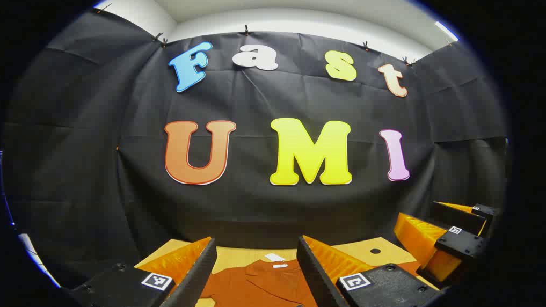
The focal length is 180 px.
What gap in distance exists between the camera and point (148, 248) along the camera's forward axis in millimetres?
532

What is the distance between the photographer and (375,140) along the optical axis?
0.570 metres

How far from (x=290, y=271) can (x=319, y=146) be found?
1.466 feet

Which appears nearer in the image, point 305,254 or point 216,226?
point 305,254

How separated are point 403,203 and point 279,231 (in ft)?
1.850

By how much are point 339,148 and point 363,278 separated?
1.850 feet

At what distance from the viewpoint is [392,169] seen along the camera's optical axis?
550mm

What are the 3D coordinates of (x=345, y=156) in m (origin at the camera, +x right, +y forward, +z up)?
(0.257, 0.572, -0.008)

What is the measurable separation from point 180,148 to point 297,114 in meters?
0.462

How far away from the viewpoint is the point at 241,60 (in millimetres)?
601

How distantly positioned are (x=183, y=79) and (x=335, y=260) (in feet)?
2.734

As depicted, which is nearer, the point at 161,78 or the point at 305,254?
the point at 305,254

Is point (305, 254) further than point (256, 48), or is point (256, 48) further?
point (256, 48)

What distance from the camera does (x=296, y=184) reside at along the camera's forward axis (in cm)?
57.9

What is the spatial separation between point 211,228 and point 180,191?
0.201 meters

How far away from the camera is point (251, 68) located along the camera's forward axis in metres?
0.598

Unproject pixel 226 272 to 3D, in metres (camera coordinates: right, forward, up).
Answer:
(-0.112, 0.319, -0.337)

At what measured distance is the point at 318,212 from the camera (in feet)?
1.911

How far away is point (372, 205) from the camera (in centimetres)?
57.6

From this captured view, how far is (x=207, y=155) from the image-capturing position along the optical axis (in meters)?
0.607

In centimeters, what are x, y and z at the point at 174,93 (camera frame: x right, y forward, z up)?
(-42.6, 62.7, 31.2)
